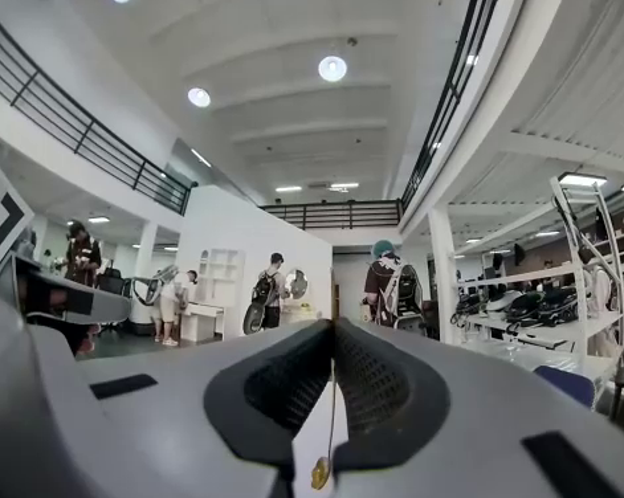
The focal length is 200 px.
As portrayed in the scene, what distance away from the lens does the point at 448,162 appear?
2.229m

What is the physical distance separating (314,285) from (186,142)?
6.332 m

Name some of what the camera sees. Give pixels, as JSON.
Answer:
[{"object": "spoon", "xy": [319, 474]}]

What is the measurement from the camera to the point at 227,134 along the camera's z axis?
22.904 ft

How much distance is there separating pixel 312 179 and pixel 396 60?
6558 mm

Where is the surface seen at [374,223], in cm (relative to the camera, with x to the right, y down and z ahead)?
(205.3, -82.9, 636.5)

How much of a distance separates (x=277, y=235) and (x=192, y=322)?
280.6cm

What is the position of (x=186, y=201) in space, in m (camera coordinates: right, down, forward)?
(-4.073, -1.392, 5.860)

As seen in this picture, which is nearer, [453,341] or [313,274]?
[453,341]

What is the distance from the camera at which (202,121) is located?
233.46 inches

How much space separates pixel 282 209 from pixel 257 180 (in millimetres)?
3908

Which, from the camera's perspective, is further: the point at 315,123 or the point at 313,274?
the point at 315,123

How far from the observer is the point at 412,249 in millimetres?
6760

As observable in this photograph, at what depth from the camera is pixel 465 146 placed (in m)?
1.729

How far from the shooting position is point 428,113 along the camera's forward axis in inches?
181.25

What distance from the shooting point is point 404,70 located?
3.745 meters

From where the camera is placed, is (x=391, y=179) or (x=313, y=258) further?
(x=391, y=179)

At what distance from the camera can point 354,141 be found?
697.2 centimetres
